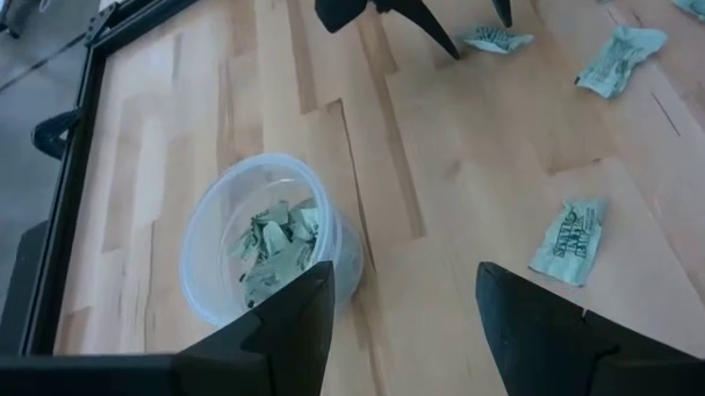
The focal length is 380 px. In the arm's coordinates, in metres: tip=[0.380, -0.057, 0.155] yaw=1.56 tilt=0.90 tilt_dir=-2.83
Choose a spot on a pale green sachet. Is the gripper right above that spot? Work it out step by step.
Pale green sachet: pixel (567, 251)
Going straight down, the gripper lands at: (478, 347)
Offset right in the picture ≈ 0.059 m
Offset up in the picture ≈ 0.050 m
Picture right, in the arm's axes = (cos(yaw), sin(yaw)) = (cos(1.56), sin(1.56)) = (0.011, 1.000)
Picture up, in the arm's axes = (-sin(yaw), cos(yaw)) = (-1.000, 0.011)
Move = offset right × picture right + offset up × picture up = 0.059 × (0.011, 1.000) + 0.050 × (-1.000, 0.011) = (-0.049, 0.060) m
New position = tip + move = (0.380, -0.057) + (-0.049, 0.060) = (0.331, 0.003) m
Distance to move = √((-0.049)² + 0.060²) = 0.077 m
Lined up (within 0.02 m)? 0.077 ≥ 0.02, so no
